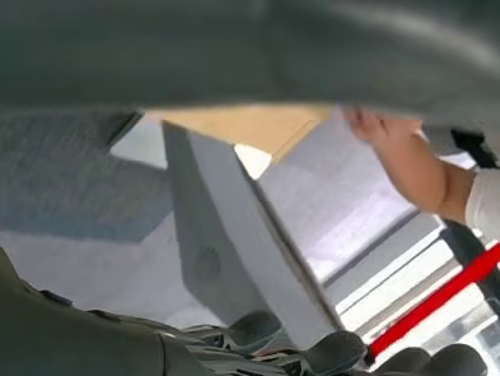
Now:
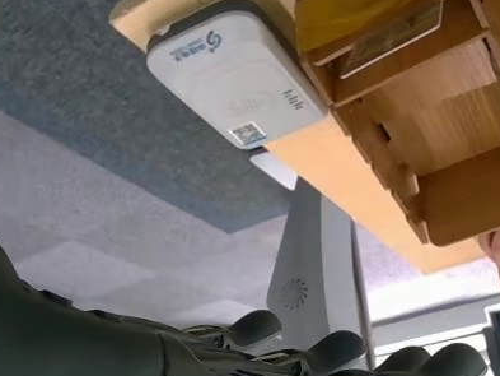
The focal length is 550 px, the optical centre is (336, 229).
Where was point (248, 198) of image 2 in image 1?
[140, 198]
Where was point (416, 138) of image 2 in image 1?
out of view
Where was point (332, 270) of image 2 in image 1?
[239, 225]
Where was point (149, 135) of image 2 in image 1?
out of view
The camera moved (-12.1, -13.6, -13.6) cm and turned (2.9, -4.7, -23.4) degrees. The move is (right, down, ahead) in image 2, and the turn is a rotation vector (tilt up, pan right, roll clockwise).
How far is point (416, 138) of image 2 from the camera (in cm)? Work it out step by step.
In image 1: out of view, so can't triangulate
Depth ≈ 39.8 cm
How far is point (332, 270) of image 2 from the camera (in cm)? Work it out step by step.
In image 1: (239, 225)
Lens distortion: small
With the camera's turn undone = (239, 225) rotated by (-2.9, 4.7, 23.4) degrees = (288, 223)
Parallax in y = 223 - 270 = -47 px
Pixels from centre = 223 - 229 = -6 px
Depth = (focal length · move down - pixels from centre · move ahead) / parallax = (550 · (-13.6) - (-6) · (-13.6)) / (-47) = (-7480 - 81.6) / (-47) = -7561.6 / (-47) = 160.9 cm
